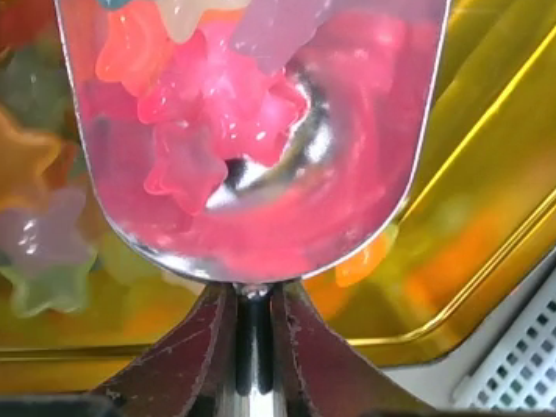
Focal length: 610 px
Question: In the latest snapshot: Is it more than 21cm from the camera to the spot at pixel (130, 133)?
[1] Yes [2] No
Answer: 2

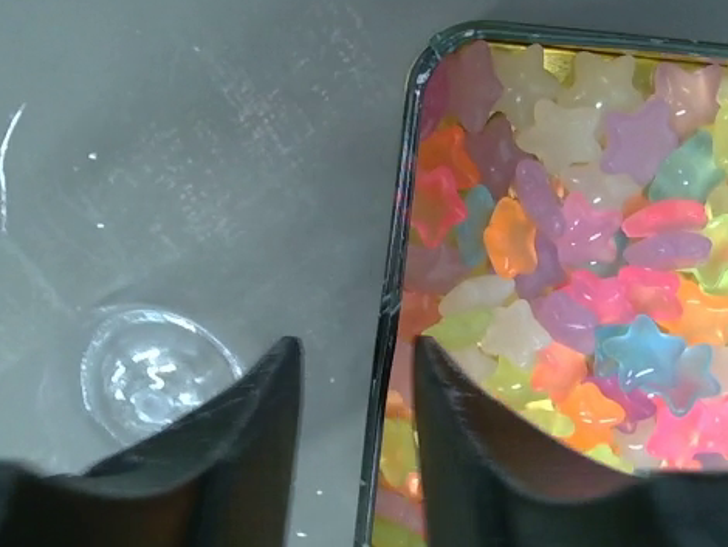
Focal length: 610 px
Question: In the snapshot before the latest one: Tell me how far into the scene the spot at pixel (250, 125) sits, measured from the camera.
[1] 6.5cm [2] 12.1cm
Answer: 2

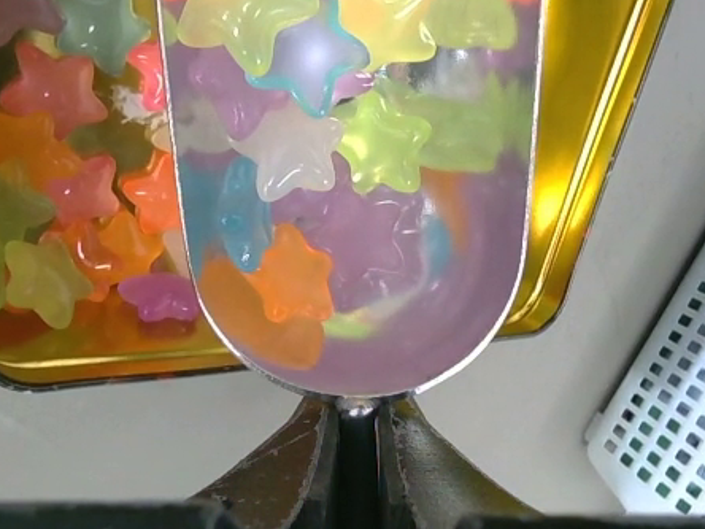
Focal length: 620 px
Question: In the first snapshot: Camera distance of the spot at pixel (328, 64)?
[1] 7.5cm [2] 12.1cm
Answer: 2

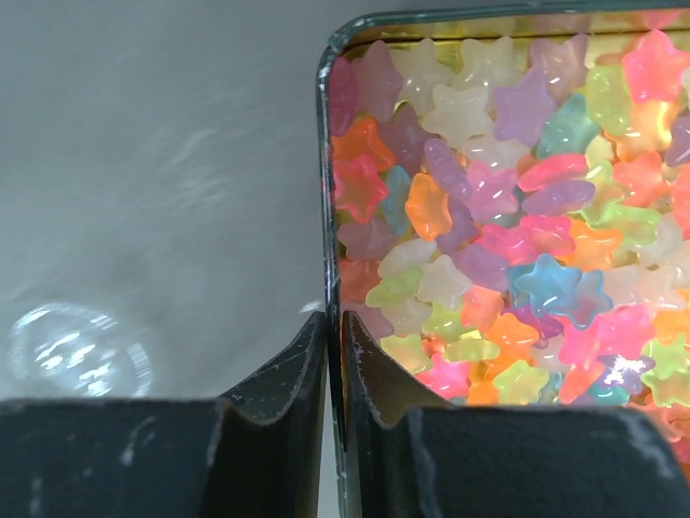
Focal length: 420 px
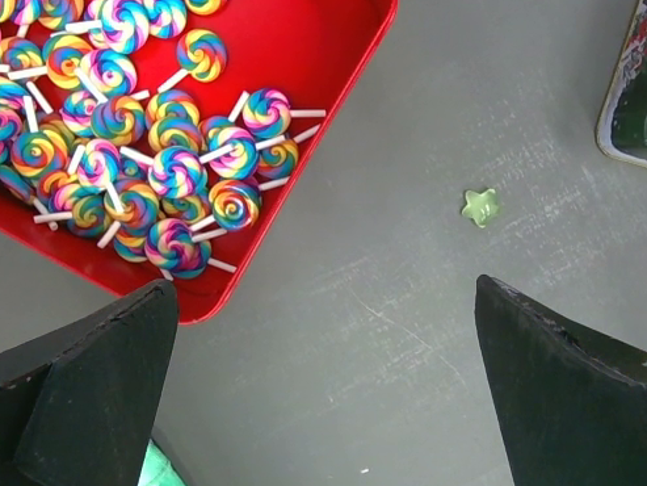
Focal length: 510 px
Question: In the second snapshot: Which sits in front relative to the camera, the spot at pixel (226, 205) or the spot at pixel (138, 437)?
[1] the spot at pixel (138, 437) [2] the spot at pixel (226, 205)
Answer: 2

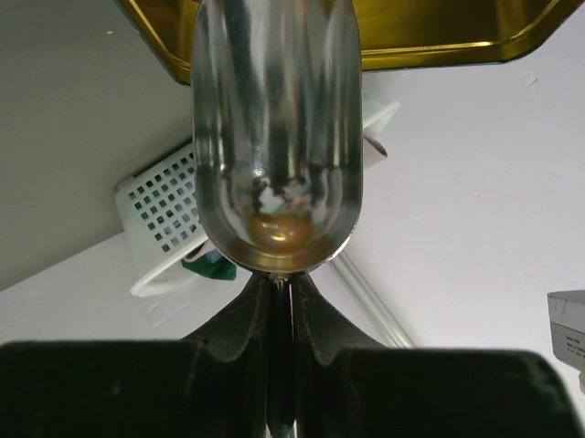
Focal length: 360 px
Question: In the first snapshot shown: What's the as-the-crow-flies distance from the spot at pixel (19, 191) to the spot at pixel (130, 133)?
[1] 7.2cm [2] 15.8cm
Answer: 1

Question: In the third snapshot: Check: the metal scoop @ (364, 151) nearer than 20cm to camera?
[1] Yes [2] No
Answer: 1

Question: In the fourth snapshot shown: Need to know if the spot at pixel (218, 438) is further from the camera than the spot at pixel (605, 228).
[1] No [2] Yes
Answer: 1

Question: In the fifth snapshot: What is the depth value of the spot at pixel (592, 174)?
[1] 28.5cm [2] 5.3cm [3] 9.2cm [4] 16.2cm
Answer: 1

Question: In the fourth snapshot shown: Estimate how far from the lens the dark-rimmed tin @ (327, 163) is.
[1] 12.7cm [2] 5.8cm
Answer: 1

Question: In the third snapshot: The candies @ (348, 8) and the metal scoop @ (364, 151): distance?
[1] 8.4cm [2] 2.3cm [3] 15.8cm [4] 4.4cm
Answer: 2

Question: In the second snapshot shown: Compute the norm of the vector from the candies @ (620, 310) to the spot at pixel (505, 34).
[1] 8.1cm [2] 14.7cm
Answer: 1

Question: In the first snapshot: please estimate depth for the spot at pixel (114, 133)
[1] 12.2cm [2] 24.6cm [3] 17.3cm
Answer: 1

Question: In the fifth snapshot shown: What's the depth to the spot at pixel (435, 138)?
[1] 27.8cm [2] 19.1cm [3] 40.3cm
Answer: 1

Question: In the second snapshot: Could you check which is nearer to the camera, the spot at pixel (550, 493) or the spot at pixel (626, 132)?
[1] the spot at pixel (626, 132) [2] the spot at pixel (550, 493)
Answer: 2

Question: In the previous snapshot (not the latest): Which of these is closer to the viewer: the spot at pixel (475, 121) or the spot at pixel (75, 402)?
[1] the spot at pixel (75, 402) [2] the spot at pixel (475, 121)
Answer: 1

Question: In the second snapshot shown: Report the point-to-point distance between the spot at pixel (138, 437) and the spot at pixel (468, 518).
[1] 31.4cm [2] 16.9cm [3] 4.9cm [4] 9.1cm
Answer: 2

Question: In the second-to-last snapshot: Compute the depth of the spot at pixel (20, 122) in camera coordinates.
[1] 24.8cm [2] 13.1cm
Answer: 1

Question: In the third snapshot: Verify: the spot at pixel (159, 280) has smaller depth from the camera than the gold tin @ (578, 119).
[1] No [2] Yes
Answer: 2

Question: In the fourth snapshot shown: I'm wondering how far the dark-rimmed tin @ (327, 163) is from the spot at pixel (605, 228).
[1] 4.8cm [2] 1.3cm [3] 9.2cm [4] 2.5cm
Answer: 3

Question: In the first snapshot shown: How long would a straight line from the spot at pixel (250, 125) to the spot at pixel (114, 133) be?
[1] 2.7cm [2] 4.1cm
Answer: 1

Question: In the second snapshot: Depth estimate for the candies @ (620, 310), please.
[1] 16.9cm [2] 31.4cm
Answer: 1

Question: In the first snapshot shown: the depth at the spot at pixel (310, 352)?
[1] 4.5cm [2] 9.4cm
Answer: 2

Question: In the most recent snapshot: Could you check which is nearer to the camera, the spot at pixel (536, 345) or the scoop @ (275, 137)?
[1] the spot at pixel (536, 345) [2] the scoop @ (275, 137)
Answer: 2

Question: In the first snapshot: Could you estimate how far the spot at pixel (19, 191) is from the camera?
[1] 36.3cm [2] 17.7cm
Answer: 2

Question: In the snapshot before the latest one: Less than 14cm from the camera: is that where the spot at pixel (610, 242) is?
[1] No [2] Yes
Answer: 1

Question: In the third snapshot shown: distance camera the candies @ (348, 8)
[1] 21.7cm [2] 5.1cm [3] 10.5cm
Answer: 3

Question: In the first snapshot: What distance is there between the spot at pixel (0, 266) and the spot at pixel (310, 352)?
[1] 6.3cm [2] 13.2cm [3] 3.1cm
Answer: 2

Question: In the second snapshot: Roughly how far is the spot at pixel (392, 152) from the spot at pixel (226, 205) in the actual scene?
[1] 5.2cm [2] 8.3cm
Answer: 1

